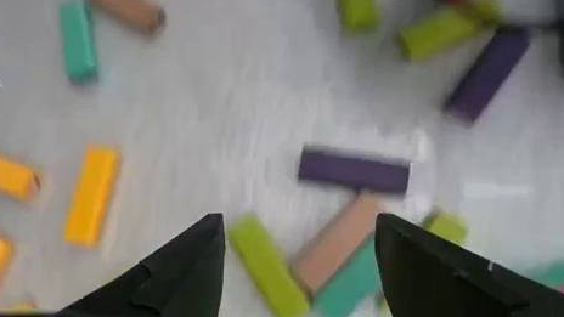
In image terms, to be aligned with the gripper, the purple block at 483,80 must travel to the left.
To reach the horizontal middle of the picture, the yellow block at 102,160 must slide right.
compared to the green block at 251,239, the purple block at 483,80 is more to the right in this shot.
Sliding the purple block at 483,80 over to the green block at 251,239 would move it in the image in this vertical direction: down.
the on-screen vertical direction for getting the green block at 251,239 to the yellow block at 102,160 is up
